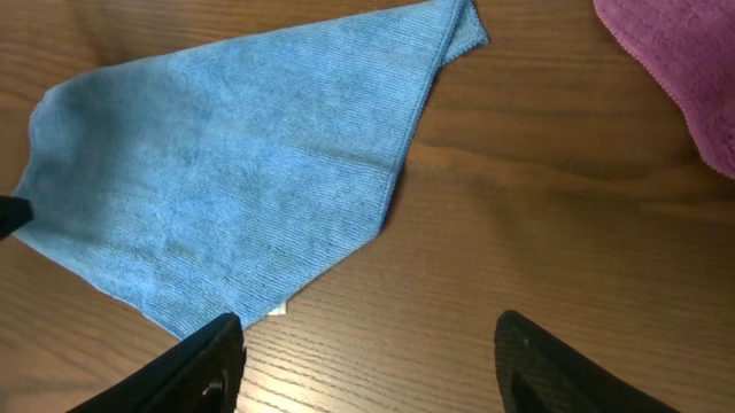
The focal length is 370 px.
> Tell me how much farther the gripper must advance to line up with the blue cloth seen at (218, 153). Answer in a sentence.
It's 0.186 m.
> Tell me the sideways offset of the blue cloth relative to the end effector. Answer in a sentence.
It comes to 0.106 m left.
